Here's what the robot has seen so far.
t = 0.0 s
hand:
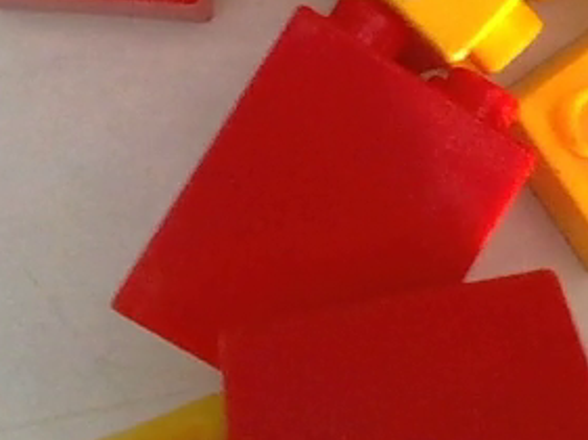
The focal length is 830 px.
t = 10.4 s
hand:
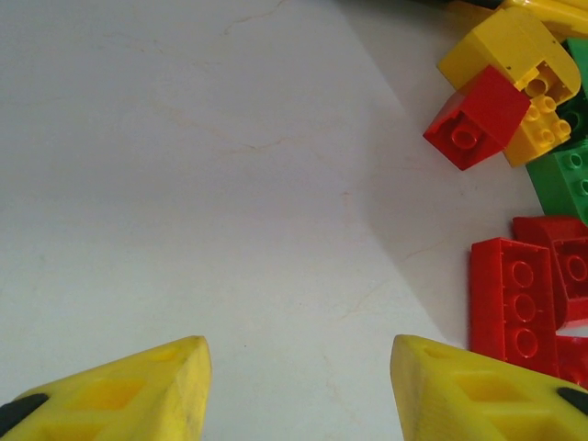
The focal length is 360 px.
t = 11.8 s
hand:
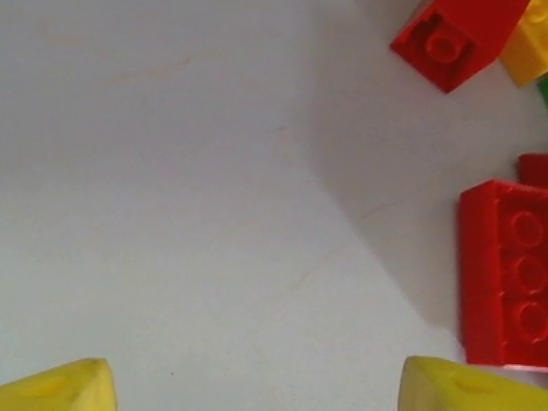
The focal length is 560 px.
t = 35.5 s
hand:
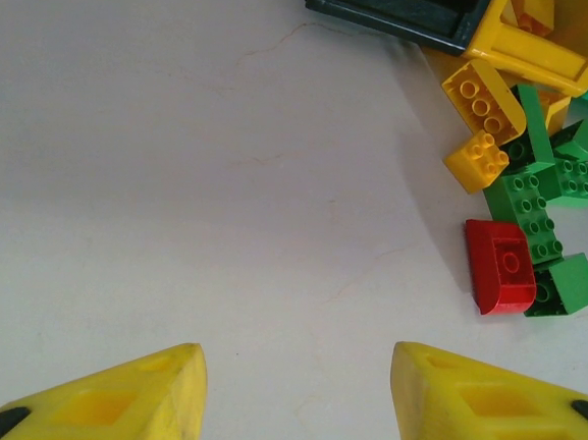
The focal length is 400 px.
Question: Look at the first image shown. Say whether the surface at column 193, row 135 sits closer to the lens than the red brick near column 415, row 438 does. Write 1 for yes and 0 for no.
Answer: 0

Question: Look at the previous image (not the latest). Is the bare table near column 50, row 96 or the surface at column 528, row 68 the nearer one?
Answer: The bare table near column 50, row 96.

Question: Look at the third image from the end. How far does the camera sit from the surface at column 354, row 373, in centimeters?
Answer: 16.2 centimetres.

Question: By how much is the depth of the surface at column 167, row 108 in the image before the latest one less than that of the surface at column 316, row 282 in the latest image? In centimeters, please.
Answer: 3.8 centimetres.

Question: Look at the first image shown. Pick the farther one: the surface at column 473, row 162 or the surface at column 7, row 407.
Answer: The surface at column 7, row 407.

